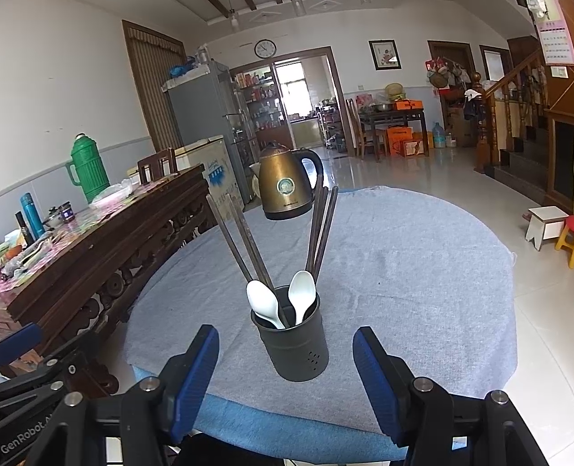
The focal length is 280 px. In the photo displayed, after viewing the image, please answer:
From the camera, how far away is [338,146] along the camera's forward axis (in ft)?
15.89

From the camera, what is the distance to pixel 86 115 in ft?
5.04

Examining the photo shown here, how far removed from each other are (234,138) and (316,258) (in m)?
3.00

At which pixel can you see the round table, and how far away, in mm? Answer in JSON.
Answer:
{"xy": [413, 264], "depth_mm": 479}

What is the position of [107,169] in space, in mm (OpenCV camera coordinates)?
(-1368, -515, 1755)

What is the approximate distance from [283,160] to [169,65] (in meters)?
3.30

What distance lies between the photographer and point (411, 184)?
106.03 inches

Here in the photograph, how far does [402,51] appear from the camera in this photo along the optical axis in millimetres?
3766

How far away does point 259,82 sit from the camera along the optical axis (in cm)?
431.6

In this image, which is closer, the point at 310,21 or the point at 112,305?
the point at 112,305

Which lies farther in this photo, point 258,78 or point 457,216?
point 258,78

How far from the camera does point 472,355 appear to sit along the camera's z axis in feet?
0.87

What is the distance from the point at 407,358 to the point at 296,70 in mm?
5015

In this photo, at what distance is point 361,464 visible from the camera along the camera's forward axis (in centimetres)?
58.3

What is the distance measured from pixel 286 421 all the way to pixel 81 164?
116.9 cm

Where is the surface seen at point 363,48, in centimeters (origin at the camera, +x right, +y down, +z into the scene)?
(130.4, -319.9, 383.3)

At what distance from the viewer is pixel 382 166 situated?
3.59 meters

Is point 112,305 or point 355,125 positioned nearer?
point 112,305
